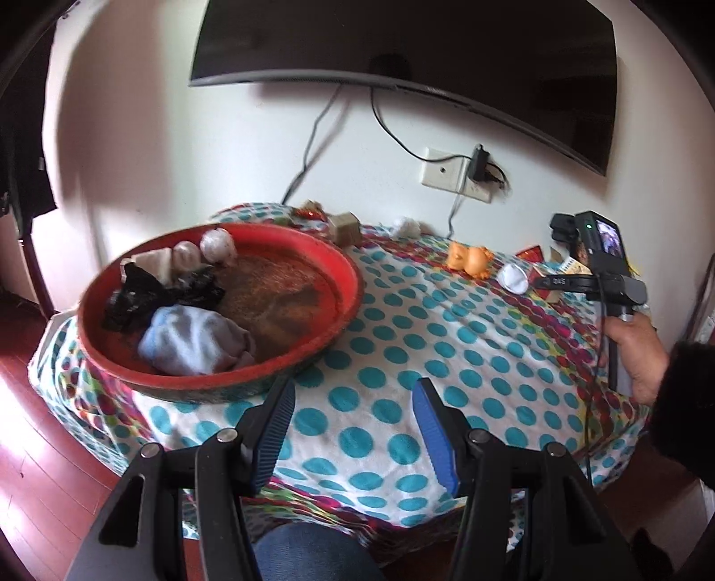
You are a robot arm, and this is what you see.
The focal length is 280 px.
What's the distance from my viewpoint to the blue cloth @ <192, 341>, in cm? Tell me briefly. The camera is separated from the blue cloth @ <192, 341> by 17.6 centimeters.
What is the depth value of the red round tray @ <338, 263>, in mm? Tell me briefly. The camera sees the red round tray @ <338, 263> at a depth of 344 millimeters.
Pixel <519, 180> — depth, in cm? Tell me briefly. Along the camera's viewing axis, pixel <519, 180> is 52.4 centimeters out.
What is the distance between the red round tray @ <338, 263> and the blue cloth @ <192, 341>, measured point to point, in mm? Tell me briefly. From the red round tray @ <338, 263> to the blue cloth @ <192, 341> it is 212 millimeters.
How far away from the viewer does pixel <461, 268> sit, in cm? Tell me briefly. Relative to the camera, pixel <461, 268> sits at a depth of 45.5 centimeters.
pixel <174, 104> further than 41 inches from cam nope
